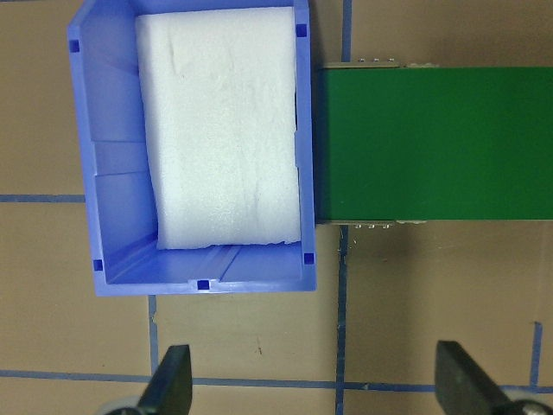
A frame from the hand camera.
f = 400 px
Depth of the spot at pixel x=347, y=216 from the viewer?
40.8 centimeters
The spot at pixel x=202, y=318 is how far from the camera?
50.7 centimeters
Depth of the spot at pixel x=21, y=234 from the viewer?
50.4 centimeters
Work out how far the spot at pixel x=240, y=255 is from the camera's viewpoint.
42.9 centimeters
I want the one farther from the camera, the spot at pixel x=176, y=347 or the spot at pixel x=524, y=92.
the spot at pixel x=524, y=92
Where along the depth axis is the spot at pixel x=81, y=290, counting from the camera?
51.0 centimeters
Distance from the spot at pixel x=21, y=234 to the spot at pixel x=176, y=347?
46.4 centimeters
